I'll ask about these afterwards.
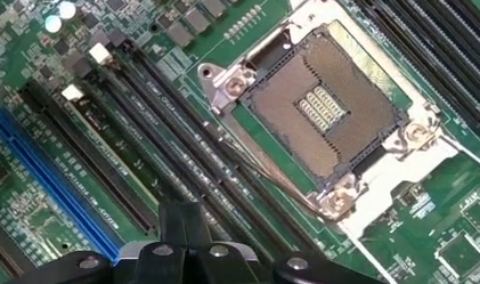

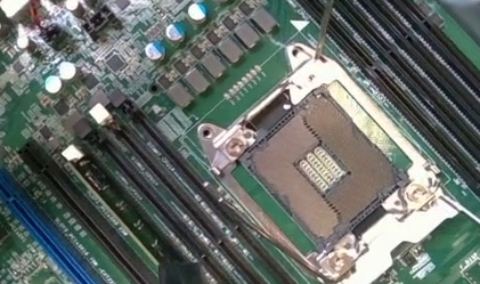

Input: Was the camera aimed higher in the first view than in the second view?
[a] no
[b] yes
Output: a
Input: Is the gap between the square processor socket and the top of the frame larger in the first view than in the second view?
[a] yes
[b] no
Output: b
